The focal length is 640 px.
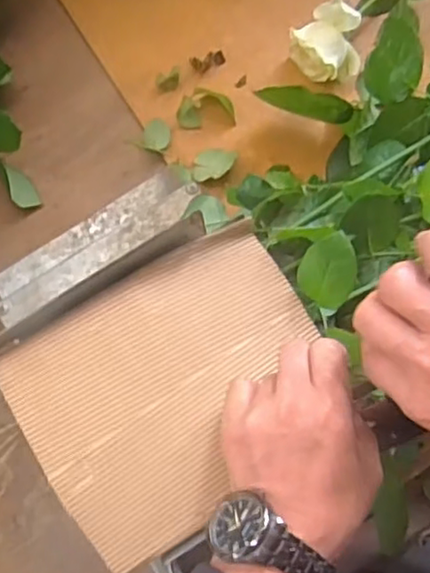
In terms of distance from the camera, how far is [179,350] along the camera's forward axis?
43.6 centimetres

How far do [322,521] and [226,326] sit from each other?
154 mm

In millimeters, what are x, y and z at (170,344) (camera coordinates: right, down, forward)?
(-31, 42, 436)

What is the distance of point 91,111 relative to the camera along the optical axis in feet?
2.117

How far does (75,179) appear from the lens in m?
0.634

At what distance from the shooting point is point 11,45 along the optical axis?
65.4 centimetres

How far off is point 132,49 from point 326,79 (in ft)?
0.621

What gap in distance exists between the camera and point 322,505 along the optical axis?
0.346 metres

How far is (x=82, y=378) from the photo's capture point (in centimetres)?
42.7

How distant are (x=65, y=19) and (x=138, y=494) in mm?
474

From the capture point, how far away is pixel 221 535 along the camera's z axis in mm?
349

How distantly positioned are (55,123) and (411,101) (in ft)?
1.075

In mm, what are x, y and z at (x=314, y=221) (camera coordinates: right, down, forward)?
(78, -48, 522)

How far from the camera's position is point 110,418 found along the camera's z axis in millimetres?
417

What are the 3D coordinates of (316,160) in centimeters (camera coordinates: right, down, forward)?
(9.6, -11.6, 64.0)

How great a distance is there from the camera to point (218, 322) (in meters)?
0.448
